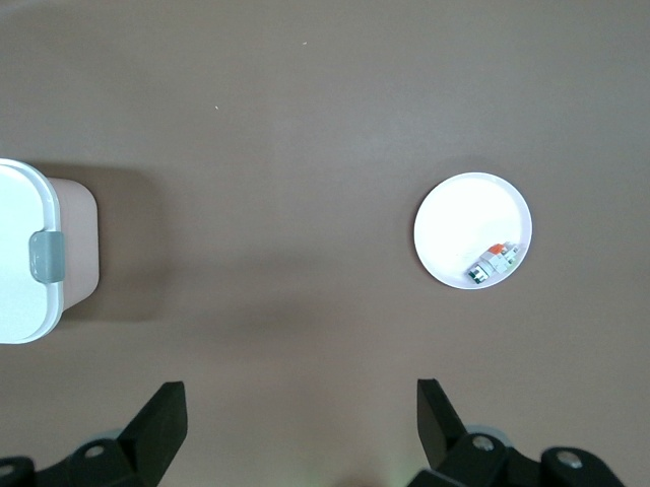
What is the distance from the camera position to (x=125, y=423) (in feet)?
2.266

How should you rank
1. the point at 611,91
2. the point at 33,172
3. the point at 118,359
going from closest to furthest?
the point at 33,172
the point at 611,91
the point at 118,359

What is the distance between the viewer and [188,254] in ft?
2.118

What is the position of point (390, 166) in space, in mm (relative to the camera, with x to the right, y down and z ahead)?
(100, -123, 619)

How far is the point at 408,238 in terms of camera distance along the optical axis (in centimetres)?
63.5

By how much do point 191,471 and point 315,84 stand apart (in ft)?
2.297

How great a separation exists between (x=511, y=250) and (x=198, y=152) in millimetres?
514

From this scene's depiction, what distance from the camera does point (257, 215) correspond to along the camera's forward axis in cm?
63.5

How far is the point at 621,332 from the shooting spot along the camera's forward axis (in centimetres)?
64.8

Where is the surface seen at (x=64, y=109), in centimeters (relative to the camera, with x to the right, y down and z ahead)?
(-41.6, -21.6, 61.7)

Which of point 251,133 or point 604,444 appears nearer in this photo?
point 251,133

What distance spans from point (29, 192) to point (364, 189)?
0.451 metres

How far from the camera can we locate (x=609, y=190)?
617 mm

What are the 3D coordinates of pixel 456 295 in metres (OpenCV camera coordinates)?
(0.213, 0.084, 0.646)

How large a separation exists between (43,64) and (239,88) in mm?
309

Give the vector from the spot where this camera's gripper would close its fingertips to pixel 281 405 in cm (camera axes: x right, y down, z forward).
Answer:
(-6.8, 21.9, 51.6)

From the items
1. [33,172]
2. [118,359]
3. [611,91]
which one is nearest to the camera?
[33,172]

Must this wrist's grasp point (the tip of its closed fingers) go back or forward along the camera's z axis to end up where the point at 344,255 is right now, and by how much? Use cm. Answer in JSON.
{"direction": "forward", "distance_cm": 47.7}

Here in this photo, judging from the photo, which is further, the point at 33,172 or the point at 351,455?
the point at 351,455

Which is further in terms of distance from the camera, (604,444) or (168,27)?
(604,444)

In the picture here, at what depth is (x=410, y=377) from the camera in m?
0.668

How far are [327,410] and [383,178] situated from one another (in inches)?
16.01

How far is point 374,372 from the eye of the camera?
66.8 cm

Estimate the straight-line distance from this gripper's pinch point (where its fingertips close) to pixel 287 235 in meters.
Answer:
0.483

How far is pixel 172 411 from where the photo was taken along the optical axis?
13.7 centimetres

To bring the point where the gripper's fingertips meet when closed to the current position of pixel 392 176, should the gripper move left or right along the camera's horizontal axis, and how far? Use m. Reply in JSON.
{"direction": "right", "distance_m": 0.114}

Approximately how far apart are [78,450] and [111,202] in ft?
2.024
